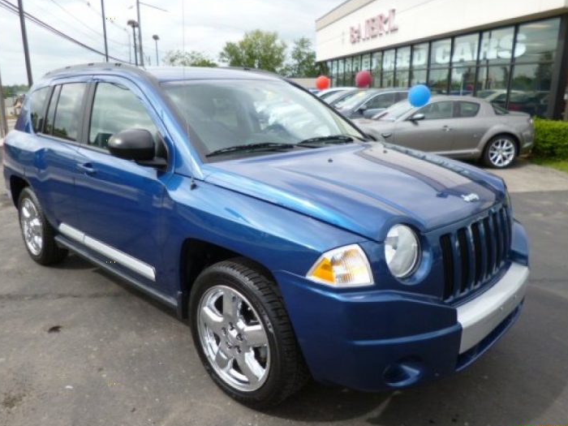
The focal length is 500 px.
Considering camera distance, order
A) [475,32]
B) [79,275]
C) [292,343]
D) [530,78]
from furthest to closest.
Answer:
[475,32] → [530,78] → [79,275] → [292,343]

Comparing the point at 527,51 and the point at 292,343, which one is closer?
the point at 292,343

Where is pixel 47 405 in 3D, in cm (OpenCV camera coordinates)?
(-132, 107, 270)

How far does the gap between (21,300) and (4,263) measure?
3.66ft

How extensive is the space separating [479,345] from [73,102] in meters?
3.49

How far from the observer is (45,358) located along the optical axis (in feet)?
10.4

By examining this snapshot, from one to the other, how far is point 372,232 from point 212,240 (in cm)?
88

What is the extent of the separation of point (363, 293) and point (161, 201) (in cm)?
138

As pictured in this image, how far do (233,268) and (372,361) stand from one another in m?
0.82

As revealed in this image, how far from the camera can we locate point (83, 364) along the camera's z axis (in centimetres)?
311

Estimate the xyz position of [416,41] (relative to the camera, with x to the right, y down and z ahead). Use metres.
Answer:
(5.33, -6.89, 20.24)

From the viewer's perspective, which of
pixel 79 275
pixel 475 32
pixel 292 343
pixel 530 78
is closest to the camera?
pixel 292 343

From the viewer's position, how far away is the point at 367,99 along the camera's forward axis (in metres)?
12.8

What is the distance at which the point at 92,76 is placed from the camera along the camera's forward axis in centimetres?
383

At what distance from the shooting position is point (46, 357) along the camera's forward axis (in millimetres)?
3190

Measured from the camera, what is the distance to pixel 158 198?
116 inches

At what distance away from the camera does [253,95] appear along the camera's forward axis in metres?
3.66

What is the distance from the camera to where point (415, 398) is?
9.19ft

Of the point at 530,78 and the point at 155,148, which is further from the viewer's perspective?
the point at 530,78

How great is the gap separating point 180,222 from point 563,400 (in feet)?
7.77

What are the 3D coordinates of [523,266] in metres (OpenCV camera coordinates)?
(1.42, 0.32, 2.99)

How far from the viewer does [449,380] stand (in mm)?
2984

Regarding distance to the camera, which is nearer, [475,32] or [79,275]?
[79,275]
